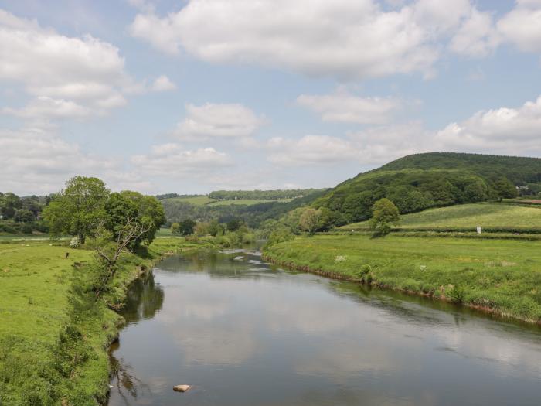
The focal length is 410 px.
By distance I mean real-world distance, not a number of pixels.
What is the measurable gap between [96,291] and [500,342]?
40048mm

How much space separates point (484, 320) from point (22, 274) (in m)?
49.2

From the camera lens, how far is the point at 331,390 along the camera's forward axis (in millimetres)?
25469

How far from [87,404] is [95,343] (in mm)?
9705

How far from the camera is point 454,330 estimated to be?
38.1 metres

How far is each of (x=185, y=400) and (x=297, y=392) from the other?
22.5 ft

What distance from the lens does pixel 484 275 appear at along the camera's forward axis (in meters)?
49.3

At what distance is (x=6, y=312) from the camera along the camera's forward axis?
90.0 feet

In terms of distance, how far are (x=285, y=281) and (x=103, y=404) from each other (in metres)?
47.8

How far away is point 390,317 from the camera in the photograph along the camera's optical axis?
43.3 metres

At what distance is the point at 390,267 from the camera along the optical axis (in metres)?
65.2

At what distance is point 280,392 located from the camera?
994 inches

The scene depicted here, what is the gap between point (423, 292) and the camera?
180 feet

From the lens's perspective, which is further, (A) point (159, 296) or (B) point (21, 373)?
(A) point (159, 296)

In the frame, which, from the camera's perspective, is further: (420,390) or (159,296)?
(159,296)

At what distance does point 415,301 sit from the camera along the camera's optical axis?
51.3m

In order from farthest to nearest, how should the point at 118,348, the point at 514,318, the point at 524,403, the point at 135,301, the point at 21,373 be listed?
1. the point at 135,301
2. the point at 514,318
3. the point at 118,348
4. the point at 524,403
5. the point at 21,373

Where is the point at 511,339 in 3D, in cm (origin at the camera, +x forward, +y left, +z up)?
(3488, -2072, -1170)

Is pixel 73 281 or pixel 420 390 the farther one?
pixel 73 281

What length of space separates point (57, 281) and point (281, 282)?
116ft

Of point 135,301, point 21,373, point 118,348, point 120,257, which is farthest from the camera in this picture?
point 120,257

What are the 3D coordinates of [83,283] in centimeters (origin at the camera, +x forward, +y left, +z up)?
(4412, 2032, -875)

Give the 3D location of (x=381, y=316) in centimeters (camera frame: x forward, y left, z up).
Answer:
(4372, -1196, -1225)
